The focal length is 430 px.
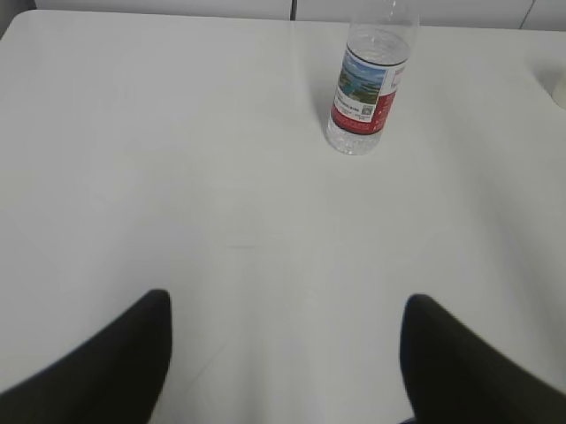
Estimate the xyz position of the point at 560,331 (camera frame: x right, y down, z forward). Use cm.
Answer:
(23.0, 11.2, 36.4)

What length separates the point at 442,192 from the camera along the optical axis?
461 millimetres

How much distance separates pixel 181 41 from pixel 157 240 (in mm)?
334

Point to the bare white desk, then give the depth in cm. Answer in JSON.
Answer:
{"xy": [178, 177], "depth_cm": 43.8}

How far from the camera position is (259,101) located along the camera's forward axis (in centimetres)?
53.5

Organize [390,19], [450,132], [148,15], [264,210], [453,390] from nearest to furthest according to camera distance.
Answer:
[453,390], [390,19], [264,210], [450,132], [148,15]

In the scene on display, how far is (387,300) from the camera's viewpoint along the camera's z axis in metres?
0.371

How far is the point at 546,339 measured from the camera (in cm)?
35.9

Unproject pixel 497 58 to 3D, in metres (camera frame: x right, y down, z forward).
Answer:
(0.320, -0.207, 0.655)

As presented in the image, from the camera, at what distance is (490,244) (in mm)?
420

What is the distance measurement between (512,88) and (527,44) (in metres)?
0.144

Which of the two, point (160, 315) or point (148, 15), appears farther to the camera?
point (148, 15)

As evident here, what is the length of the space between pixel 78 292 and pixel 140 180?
0.126 metres

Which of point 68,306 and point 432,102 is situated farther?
point 432,102

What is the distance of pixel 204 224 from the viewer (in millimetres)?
403

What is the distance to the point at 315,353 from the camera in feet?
1.100

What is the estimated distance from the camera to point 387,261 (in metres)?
0.397

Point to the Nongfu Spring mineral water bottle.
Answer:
(364,98)

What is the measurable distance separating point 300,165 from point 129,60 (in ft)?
0.899
